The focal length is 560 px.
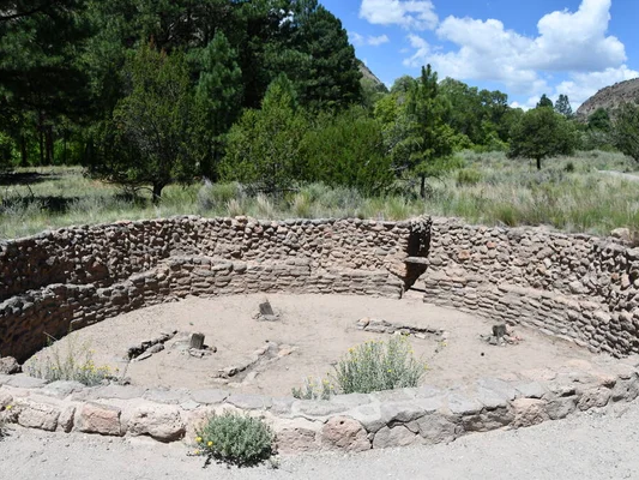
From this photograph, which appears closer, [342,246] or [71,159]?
[342,246]

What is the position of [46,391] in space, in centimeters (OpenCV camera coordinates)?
(-226, 125, 464)

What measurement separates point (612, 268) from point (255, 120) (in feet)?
28.7

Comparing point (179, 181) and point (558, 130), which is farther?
point (558, 130)

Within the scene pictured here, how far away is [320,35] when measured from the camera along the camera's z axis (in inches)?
1228

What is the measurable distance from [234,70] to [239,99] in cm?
104

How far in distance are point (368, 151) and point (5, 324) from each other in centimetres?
919

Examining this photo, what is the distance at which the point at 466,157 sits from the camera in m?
33.7

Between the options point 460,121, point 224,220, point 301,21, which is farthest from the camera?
point 460,121

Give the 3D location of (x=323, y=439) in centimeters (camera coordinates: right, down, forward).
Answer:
(3, 151, 424)

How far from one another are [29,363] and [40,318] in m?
1.06

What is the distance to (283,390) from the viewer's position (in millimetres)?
7230

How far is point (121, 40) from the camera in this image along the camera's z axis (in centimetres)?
2096

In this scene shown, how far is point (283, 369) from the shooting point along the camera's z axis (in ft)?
26.5

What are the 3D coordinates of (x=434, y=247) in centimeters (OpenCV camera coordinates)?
(245, 17, 1190)

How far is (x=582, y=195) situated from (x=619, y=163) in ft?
66.8

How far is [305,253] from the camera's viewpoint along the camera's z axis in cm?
1246

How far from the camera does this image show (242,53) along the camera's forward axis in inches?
930

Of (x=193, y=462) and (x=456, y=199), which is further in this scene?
(x=456, y=199)

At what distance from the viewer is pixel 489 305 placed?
10648mm

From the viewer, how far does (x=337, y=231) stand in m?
12.4

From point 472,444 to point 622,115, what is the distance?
101 feet

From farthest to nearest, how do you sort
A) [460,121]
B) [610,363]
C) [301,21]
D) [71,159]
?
1. [460,121]
2. [71,159]
3. [301,21]
4. [610,363]
